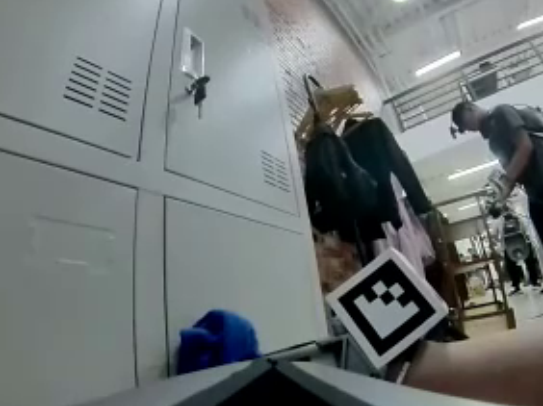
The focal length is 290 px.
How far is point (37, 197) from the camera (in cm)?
18.9
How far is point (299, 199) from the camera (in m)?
0.51
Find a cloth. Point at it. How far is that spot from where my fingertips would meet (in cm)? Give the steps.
Where the fingertips would meet: at (289, 357), depth ≈ 11.0 cm
Cloth: at (214, 337), depth ≈ 24.0 cm
Ahead = object depth − fingertip depth = 24.0 − 11.0 = 13.0 cm
Right of the fingertips ≈ -5.5 cm
Down from the fingertips ≈ 4.5 cm
Straight-line distance = √(ahead² + right² + down²) = √(13.0² + (-5.5)² + 4.5²) = 14.8 cm
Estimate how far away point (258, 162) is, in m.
0.45
